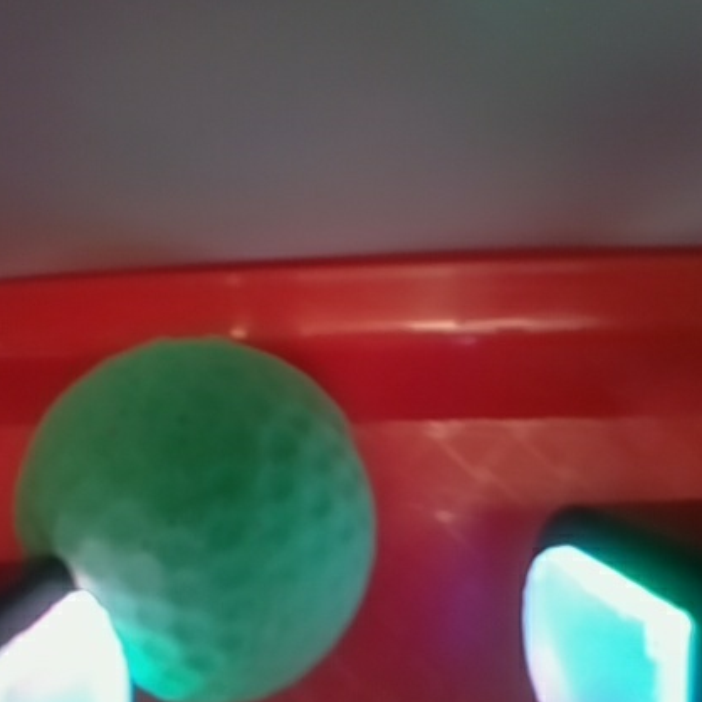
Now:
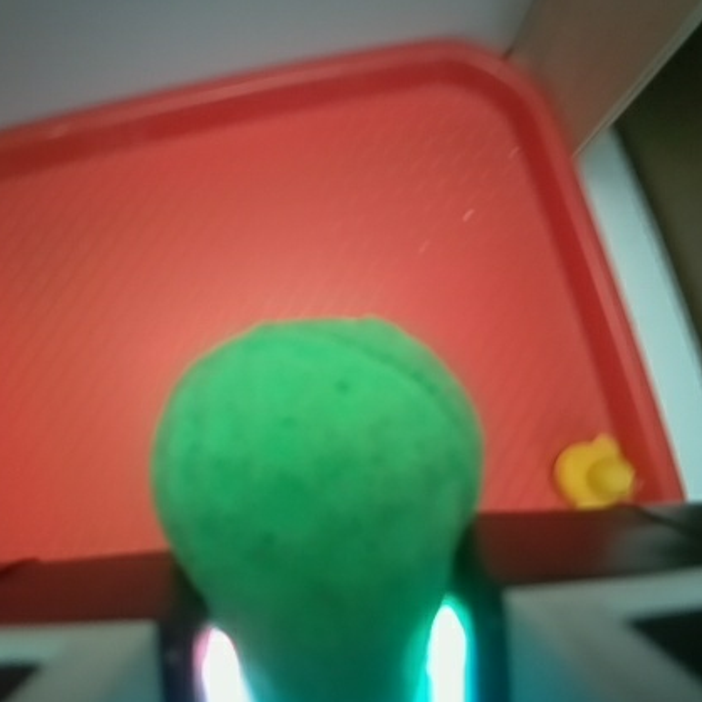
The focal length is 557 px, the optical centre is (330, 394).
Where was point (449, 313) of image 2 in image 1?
out of view
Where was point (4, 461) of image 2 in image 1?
out of view
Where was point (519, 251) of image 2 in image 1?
out of view
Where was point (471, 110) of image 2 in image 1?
out of view
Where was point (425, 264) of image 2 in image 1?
out of view
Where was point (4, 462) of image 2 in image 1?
out of view
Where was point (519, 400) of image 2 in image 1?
out of view
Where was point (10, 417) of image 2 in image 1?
out of view
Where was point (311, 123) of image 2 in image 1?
out of view
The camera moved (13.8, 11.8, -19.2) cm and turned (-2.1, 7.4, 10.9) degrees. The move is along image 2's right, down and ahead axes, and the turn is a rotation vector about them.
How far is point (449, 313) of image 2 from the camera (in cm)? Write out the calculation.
Same point in image 1: out of view, so can't triangulate
Depth by eye ≈ 27.9 cm
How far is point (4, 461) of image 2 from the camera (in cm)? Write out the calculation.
Same point in image 1: out of view, so can't triangulate
Depth by eye ≈ 26.4 cm
